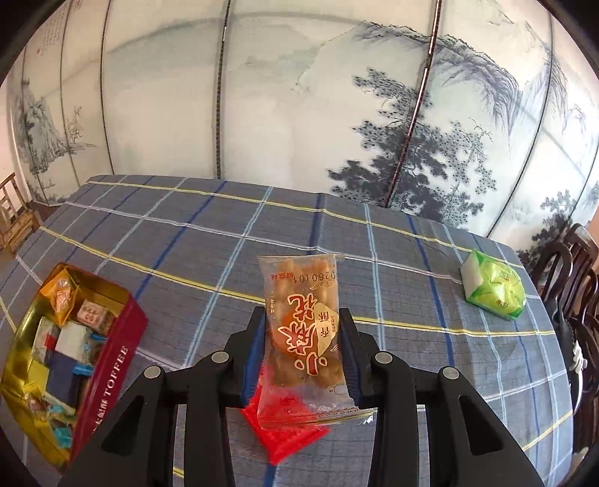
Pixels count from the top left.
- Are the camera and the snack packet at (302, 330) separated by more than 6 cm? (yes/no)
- yes
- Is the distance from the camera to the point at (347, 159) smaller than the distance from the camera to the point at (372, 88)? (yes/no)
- no
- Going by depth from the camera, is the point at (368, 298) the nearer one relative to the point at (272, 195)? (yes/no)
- yes
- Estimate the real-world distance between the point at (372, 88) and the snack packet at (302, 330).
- 55.3 cm
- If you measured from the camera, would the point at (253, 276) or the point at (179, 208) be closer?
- the point at (253, 276)
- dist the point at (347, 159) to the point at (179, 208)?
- 42.3 cm
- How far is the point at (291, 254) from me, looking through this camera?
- 34.0 cm
